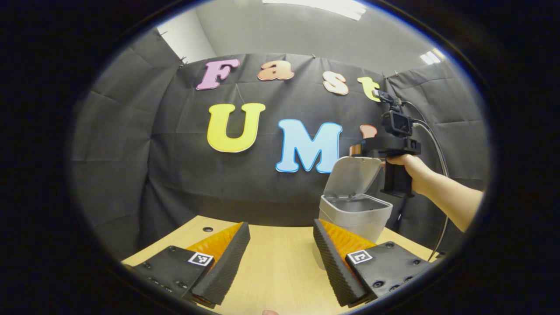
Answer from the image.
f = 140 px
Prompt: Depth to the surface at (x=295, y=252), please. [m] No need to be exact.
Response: 0.49

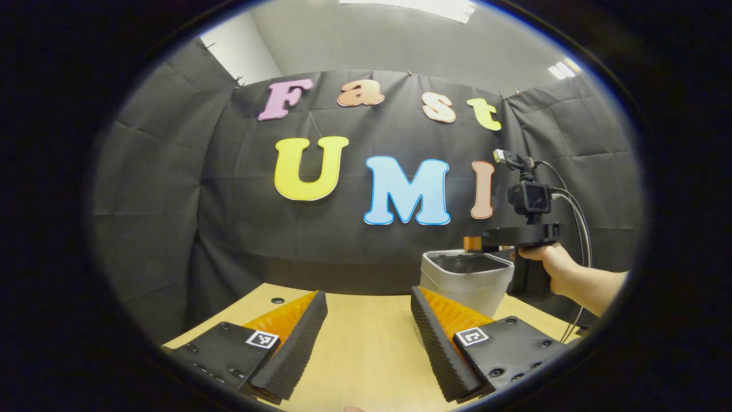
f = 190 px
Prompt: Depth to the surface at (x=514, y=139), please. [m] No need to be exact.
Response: 0.86

